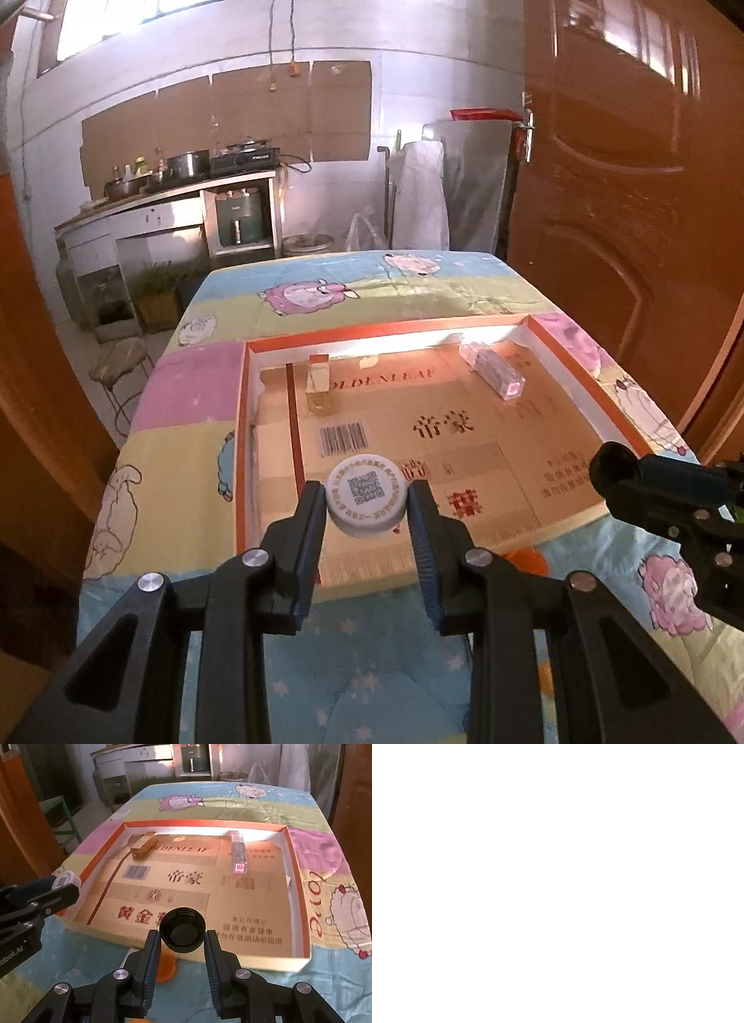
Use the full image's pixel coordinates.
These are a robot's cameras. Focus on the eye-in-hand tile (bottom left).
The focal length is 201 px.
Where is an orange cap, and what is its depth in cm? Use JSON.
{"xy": [166, 967], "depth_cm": 18.6}
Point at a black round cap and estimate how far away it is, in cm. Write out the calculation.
Pixel: (183, 930)
Opposite edges: (159, 928), (205, 931)
Size in pixels = sqrt((205 - 159)**2 + (931 - 928)**2) = 46 px
Actual size ~ 2.9 cm
Distance from the camera = focal length * actual size / size in pixels = 201 * 2.9 / 46 = 12.7 cm
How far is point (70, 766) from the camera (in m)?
2.10
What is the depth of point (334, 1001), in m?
0.13
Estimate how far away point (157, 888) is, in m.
0.27
